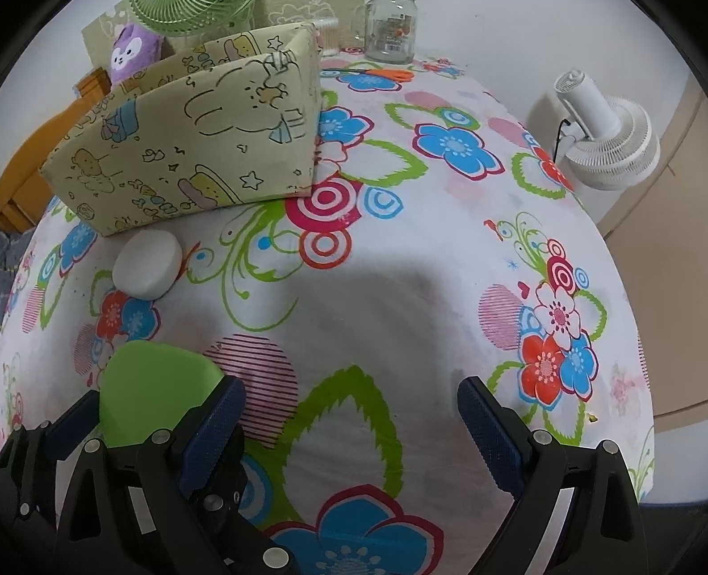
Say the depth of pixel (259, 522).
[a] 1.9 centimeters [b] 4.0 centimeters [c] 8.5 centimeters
c

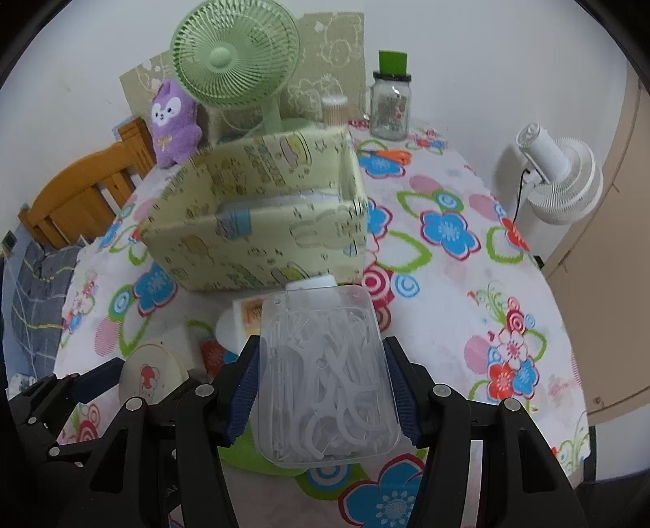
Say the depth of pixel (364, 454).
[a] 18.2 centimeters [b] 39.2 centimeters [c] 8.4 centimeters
c

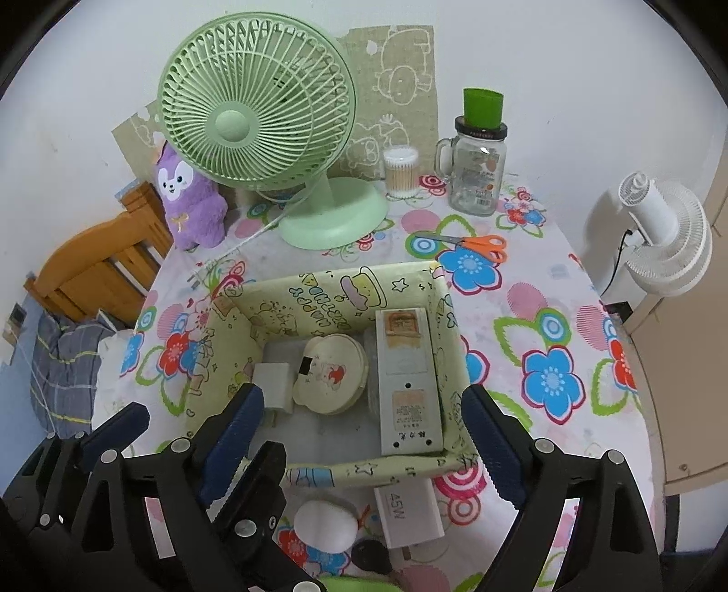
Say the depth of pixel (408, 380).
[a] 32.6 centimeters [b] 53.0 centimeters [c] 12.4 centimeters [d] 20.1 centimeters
d

